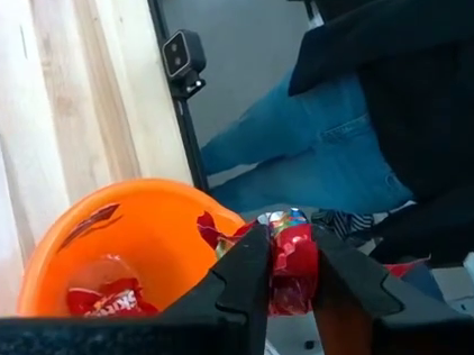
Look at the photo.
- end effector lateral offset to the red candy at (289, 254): 0.2cm left
